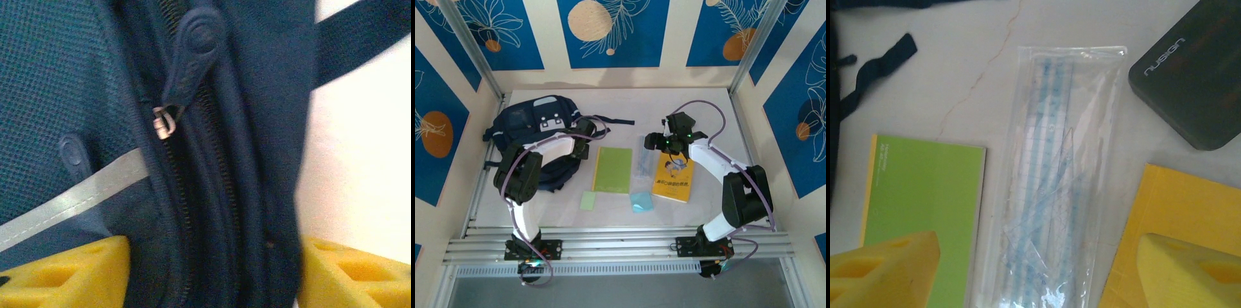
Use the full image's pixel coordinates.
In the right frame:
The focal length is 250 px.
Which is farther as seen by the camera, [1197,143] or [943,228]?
[943,228]

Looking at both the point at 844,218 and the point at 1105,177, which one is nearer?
the point at 1105,177

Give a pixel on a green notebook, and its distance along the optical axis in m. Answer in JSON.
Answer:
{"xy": [926, 192], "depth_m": 0.237}

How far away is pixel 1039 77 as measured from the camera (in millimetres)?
202

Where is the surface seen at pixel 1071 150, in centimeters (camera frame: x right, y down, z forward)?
(2.8, -0.2, 18.8)

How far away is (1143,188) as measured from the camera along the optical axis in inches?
6.35

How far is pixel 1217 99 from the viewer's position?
136mm

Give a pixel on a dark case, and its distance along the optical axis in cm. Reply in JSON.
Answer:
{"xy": [1193, 70], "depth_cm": 14.1}

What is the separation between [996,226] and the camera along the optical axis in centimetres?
21.0

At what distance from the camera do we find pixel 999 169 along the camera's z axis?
21.2 cm

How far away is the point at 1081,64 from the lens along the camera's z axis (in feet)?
0.62

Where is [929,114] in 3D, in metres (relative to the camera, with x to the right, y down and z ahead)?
(-0.103, -0.039, 0.246)

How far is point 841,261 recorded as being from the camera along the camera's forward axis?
6.9 centimetres

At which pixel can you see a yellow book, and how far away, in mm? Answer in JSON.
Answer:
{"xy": [1170, 205], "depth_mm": 153}

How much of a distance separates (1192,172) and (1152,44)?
0.293 ft

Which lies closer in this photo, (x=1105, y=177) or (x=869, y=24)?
(x=1105, y=177)

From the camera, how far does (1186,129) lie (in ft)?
0.47

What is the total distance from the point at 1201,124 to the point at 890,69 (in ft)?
0.95

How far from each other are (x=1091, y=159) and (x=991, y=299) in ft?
0.47

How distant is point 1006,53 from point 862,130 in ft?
0.64
